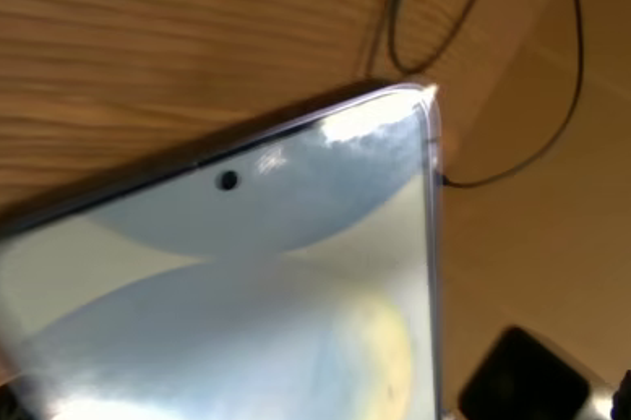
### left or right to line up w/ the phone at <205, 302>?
left

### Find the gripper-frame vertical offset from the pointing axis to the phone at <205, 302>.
up by 0.022 m

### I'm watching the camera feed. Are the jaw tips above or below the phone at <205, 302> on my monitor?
below

